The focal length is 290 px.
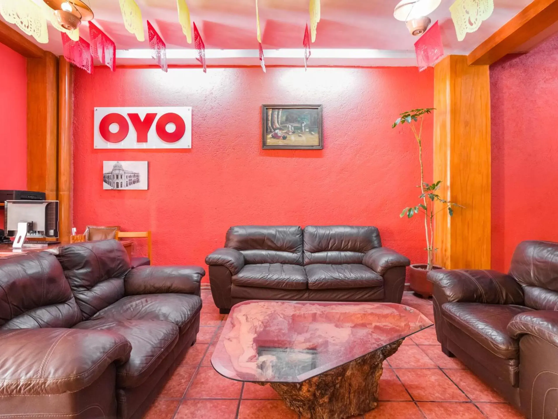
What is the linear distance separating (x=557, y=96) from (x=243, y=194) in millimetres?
4014

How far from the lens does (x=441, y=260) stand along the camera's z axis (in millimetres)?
3797

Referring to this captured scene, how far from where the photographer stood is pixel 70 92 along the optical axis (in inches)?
144

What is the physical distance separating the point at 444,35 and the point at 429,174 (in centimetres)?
159

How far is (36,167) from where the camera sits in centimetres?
348

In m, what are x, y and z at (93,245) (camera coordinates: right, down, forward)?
(-1.37, 0.26, 2.09)

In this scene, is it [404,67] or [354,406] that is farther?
[404,67]

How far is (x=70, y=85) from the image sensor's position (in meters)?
3.66

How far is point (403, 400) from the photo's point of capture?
1714 mm

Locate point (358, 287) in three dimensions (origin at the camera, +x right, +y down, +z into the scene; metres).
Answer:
(0.79, 0.79, 3.00)

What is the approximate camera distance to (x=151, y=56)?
3.65m

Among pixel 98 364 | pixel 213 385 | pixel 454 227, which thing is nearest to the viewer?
pixel 98 364

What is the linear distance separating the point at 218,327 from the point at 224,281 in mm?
450

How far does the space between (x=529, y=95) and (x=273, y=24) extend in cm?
326

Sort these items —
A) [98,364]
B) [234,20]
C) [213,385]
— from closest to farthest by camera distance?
[98,364] → [213,385] → [234,20]

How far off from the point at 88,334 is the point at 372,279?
8.21 ft

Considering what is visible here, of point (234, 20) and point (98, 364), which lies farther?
point (234, 20)

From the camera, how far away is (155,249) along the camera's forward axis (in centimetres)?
381

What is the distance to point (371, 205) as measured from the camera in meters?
3.89

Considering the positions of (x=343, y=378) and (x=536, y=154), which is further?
(x=536, y=154)

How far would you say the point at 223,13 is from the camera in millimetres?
2880

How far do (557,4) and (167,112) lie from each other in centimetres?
404

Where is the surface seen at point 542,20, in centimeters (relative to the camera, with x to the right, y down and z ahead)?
(244, -175, 283)
